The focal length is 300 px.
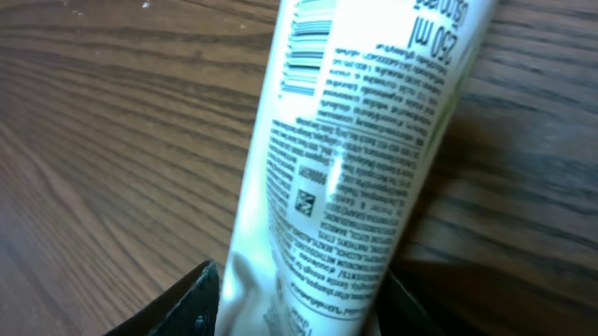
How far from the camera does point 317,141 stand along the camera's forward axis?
0.214ft

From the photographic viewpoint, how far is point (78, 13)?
7.20 inches

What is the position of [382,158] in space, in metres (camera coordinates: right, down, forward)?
(0.018, -0.002, 0.063)

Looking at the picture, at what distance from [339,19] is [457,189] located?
61 mm

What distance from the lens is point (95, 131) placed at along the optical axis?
0.17 m

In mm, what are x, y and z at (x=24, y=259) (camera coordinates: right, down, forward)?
(-186, 64, 206)

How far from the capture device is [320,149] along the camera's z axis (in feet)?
0.21

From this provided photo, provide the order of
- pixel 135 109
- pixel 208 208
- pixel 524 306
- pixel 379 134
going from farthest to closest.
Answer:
pixel 135 109
pixel 208 208
pixel 524 306
pixel 379 134

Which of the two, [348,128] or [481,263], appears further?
[481,263]

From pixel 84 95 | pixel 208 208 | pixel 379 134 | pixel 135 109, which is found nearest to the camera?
pixel 379 134

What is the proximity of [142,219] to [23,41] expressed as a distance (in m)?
0.17

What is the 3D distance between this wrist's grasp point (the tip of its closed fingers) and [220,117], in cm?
7.4

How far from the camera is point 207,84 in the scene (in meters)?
0.13

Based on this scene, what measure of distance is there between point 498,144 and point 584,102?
0.069ft

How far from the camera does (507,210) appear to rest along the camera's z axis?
3.30 inches

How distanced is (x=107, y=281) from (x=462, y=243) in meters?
0.17

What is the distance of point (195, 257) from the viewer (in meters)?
0.14

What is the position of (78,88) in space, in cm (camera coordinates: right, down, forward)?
(-13.2, -4.8, 18.2)

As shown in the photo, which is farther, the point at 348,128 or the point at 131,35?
the point at 131,35

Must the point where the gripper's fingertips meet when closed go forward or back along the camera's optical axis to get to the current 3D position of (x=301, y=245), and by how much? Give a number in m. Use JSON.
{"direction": "back", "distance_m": 0.025}

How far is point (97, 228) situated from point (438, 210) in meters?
0.17

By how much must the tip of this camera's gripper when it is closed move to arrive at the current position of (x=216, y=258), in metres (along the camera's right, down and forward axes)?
(-0.034, 0.004, 0.035)

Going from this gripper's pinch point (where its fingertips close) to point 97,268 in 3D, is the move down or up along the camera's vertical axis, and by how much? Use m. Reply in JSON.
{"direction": "down", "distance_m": 0.022}

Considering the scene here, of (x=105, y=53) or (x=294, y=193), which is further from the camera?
(x=105, y=53)

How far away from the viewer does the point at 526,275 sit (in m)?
0.08

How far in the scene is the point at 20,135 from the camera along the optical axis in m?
0.21

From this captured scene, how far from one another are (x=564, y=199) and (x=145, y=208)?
16.3cm
